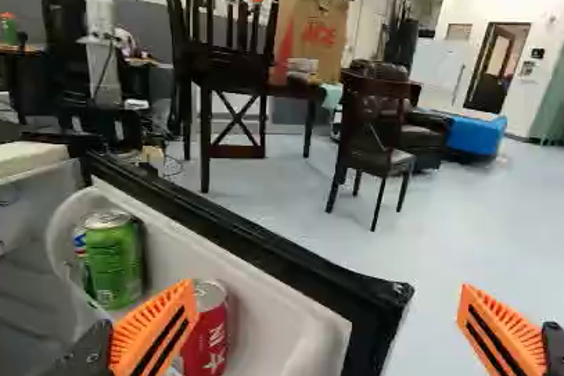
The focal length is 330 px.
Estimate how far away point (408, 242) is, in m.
2.090
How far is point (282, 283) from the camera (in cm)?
30.1
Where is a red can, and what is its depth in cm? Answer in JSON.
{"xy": [200, 361], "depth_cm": 32.8}
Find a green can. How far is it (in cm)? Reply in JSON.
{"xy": [114, 243], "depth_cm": 38.4}
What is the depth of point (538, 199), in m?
3.404
